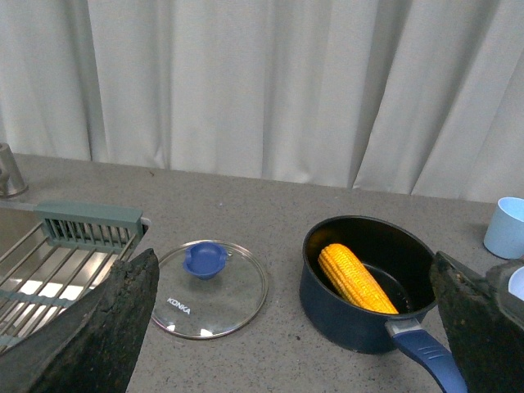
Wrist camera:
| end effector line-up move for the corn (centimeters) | right 10.7 and down 22.5 |
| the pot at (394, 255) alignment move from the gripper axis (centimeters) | right 18.0 and down 23.3 |
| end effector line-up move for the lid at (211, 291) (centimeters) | left 7.9 and down 26.7 |
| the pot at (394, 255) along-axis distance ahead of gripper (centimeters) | 28.5 |
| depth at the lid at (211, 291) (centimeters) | 45.2 |
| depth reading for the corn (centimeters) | 40.6 |
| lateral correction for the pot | right |
